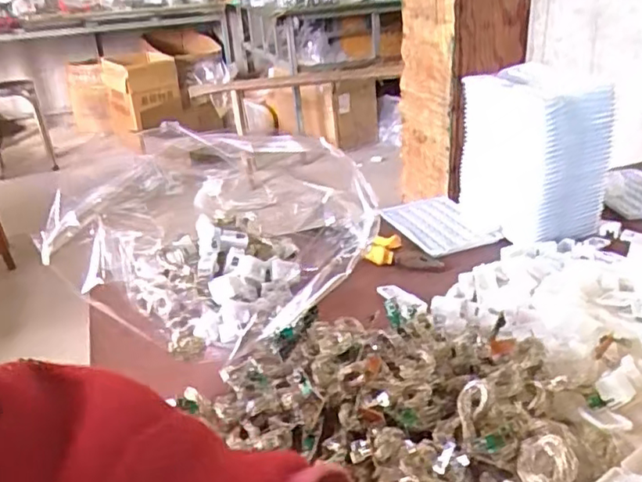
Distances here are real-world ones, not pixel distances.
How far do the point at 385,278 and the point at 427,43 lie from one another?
937 millimetres

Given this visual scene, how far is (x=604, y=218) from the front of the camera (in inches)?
26.10

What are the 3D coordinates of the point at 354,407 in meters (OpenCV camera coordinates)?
(0.022, 0.110, 0.402)

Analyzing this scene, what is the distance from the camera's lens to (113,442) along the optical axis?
217 millimetres

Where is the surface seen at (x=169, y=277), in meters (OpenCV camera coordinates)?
(-0.143, 0.034, 0.571)

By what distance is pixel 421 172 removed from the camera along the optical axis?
1.508m

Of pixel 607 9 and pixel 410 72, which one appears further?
pixel 410 72

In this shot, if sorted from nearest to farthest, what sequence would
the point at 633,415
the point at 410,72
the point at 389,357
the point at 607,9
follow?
the point at 633,415 → the point at 389,357 → the point at 607,9 → the point at 410,72

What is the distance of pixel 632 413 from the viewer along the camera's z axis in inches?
14.60

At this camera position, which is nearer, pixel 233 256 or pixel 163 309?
pixel 163 309

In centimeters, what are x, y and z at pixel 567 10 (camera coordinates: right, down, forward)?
(47.5, -44.4, 117.1)

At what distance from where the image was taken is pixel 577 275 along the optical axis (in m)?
0.524

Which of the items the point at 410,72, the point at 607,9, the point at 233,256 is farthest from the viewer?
the point at 410,72

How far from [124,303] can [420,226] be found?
14.93 inches

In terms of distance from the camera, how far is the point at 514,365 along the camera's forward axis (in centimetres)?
40.1

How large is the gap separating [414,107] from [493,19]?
0.275 metres

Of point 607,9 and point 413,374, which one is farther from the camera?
point 607,9

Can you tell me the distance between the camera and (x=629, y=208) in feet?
2.340

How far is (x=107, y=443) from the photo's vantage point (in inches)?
8.60

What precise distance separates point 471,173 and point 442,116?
2.168 ft

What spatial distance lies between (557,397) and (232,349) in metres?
0.248

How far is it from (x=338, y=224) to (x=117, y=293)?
0.203 m

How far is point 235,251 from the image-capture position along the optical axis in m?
0.587
